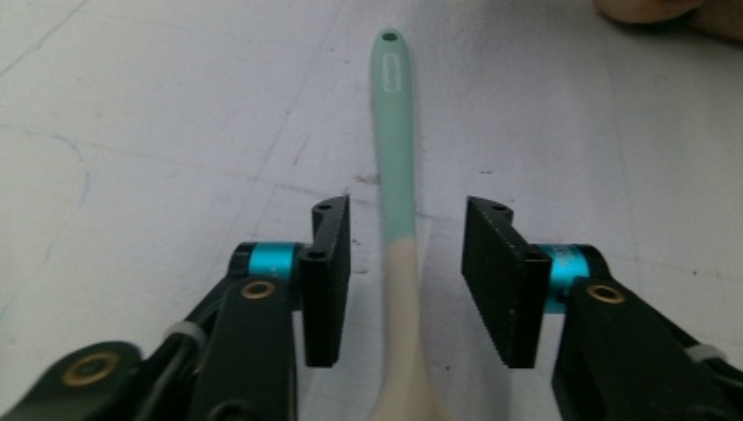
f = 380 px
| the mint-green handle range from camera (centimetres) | 15.6 |
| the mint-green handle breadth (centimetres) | 1.3 |
